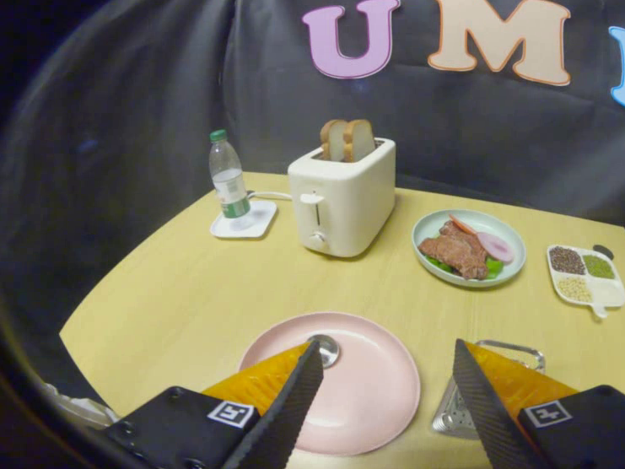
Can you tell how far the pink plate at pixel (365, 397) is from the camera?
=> The pink plate at pixel (365, 397) sits about 0.254 m away.
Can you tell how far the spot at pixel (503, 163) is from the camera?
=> The spot at pixel (503, 163) sits about 0.547 m away.
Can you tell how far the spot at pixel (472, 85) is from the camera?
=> The spot at pixel (472, 85) sits about 0.476 m away.
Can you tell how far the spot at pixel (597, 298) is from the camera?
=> The spot at pixel (597, 298) sits about 0.242 m away.
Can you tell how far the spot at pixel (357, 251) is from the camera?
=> The spot at pixel (357, 251) sits about 0.450 m away.
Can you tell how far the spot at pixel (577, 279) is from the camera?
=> The spot at pixel (577, 279) sits about 0.284 m away.
